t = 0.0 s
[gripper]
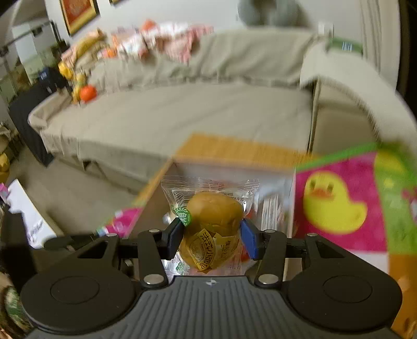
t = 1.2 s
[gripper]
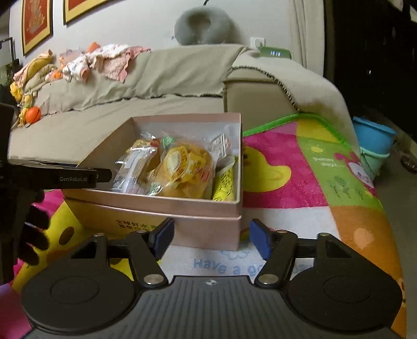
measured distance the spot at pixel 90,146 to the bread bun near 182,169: 0.550 metres
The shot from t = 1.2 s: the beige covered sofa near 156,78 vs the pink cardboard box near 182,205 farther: The beige covered sofa
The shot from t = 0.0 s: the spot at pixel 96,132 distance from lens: 0.840 metres
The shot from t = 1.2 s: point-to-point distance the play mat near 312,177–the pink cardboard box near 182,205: 0.204 metres
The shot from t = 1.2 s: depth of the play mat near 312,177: 0.260 metres
